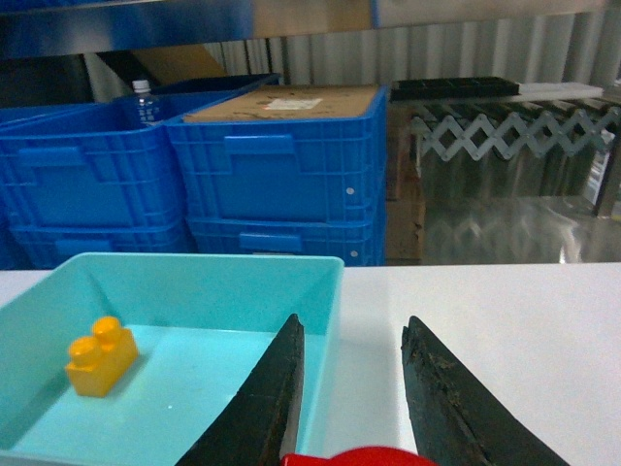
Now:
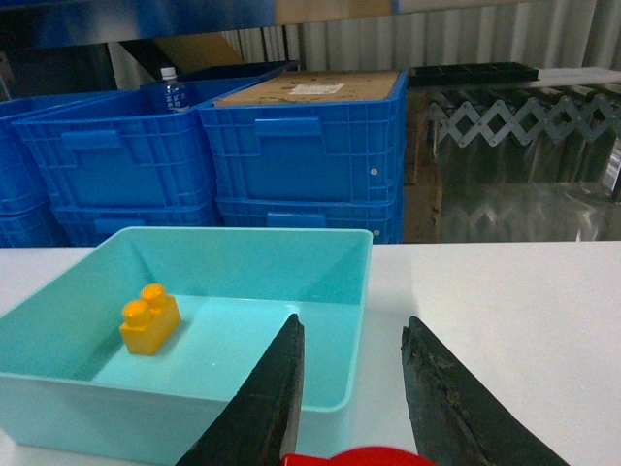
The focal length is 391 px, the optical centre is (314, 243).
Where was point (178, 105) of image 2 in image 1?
[151, 119]
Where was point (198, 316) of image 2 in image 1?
[157, 350]
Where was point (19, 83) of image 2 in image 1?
out of view
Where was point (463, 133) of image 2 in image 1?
[446, 147]
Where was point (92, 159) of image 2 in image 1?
[53, 177]
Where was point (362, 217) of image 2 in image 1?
[338, 239]
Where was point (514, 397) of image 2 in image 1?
hidden
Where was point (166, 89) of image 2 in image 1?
[139, 103]
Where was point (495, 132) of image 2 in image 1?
[478, 146]
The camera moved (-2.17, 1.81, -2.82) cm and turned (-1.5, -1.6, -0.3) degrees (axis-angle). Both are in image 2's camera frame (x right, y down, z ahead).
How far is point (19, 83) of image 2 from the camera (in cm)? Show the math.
Match in image 1: out of view, so can't triangulate
Estimated depth ≈ 102.2 cm
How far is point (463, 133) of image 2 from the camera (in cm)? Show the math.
Match in image 1: (446, 147)
Lens distortion: small
With the camera's turn undone = (446, 147) rotated by (1.5, 1.6, 0.3) degrees = (460, 136)
Shift in x = 460 - 463 = -3 px, too small to triangulate
Estimated depth ≈ 126.2 cm
